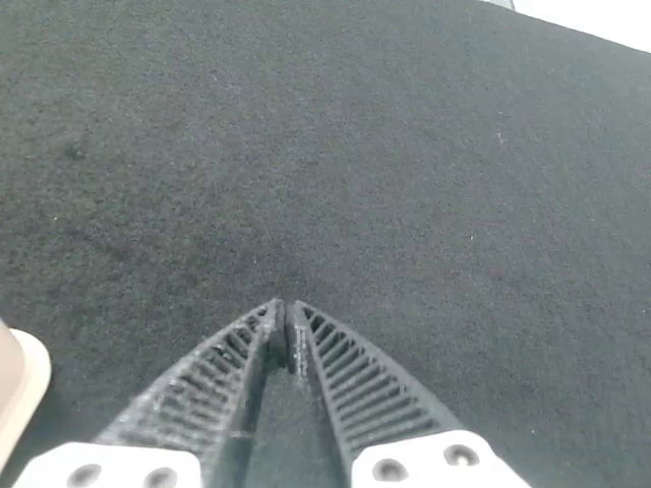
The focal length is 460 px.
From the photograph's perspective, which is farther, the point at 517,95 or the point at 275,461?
the point at 517,95

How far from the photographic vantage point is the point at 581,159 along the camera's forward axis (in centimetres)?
31.5

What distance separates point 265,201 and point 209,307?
65 millimetres

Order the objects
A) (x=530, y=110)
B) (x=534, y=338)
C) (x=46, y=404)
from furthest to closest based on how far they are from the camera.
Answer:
(x=530, y=110) → (x=534, y=338) → (x=46, y=404)

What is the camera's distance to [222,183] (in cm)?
24.4

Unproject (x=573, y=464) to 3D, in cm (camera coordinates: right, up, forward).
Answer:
(11.6, -10.4, 21.1)

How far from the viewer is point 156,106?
25.9 centimetres

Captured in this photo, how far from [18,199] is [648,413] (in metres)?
0.330

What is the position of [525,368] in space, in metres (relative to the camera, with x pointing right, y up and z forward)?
(0.102, -0.065, 0.230)

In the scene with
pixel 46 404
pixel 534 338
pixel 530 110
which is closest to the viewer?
pixel 46 404

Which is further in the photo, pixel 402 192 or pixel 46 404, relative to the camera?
pixel 402 192

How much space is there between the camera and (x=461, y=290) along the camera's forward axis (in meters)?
0.244

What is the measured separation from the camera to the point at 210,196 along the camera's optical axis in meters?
0.238

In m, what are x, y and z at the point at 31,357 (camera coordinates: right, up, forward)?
(-0.107, -0.045, 0.172)

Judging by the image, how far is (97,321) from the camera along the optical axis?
0.202 m

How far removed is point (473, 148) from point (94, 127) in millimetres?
223

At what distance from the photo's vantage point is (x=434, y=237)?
0.841ft

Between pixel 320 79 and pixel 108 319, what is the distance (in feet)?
0.627

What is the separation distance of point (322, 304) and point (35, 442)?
5.09 inches

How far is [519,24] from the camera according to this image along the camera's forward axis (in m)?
0.380

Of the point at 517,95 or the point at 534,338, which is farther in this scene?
the point at 517,95

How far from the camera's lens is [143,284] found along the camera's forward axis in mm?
210

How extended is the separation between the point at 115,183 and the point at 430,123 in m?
0.192
